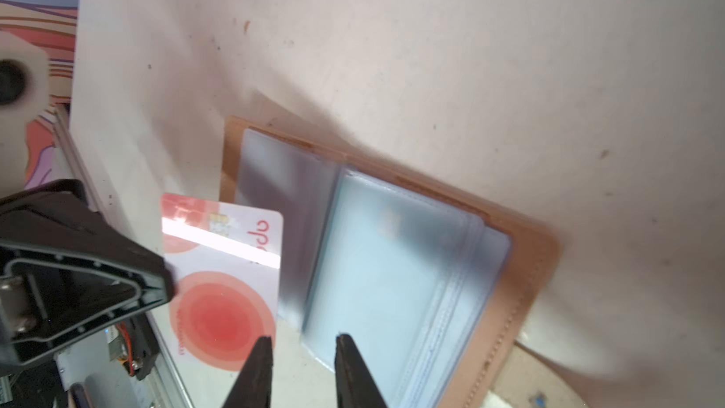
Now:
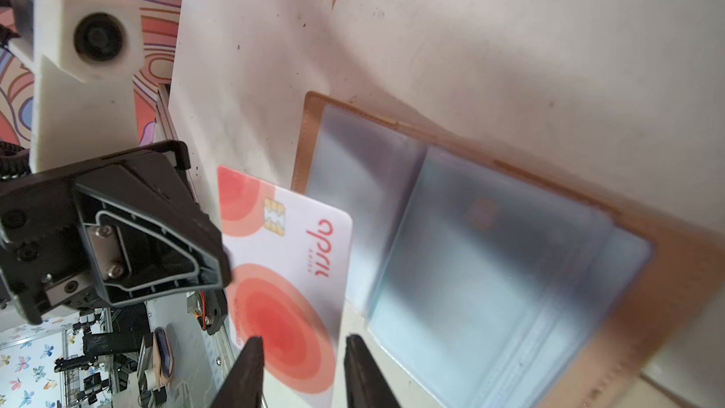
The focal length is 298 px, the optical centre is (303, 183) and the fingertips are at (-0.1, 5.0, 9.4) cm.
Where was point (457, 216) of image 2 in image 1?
[370, 228]
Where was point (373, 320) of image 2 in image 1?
[306, 333]
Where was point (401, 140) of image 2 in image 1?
[318, 161]
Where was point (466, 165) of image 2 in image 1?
[373, 182]
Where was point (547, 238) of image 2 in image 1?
[439, 241]
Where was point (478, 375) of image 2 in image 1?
[399, 366]
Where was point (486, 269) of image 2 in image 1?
[397, 271]
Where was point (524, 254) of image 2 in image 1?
[424, 255]
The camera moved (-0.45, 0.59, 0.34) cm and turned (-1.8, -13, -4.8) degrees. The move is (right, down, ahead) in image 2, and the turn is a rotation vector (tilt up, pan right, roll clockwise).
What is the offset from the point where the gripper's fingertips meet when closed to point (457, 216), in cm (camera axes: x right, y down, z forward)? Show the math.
Match in image 1: (370, 228)
Lens distortion: small
Without the rotation = (370, 228) rotated by (1.8, 13, 4.8) degrees = (442, 230)
Shift in x = 442 - 457 = -15 px
Pixels from centre = 442 - 303 = 139 px
Depth = (focal length × move right - pixels from centre × move ahead) / shift = (298 × (-0.45) - 139 × 0.34) / (-15) = (-134.1 - 47.26) / (-15) = -181.36 / (-15) = 12.1 cm
Right of the camera = (x - centre x) × depth / focal length = (457 - 303) × 12.1 / 298 = 6.3 cm
Down from the camera = (y - centre y) × depth / focal length = (216 - 183) × 12.1 / 298 = 1.3 cm
Offset = (right, down, depth) - fingertips = (6.3, 1.3, 12.1) - (-0.1, 5.0, 9.4) = (6.4, -3.7, 2.7) cm
Between the fingers? no
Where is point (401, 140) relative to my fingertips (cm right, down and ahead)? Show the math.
Match in image 1: (318, 161)
Lens distortion: small, but non-square pixels can throw off triangulation
Depth ≈ 13.7 cm
Right of the camera ≈ 4.5 cm
Down from the camera ≈ -1.8 cm
Offset = (right, down, depth) - fingertips = (4.5, -1.8, 13.7) - (-0.1, 5.0, 9.4) = (4.6, -6.8, 4.3) cm
Between the fingers? no
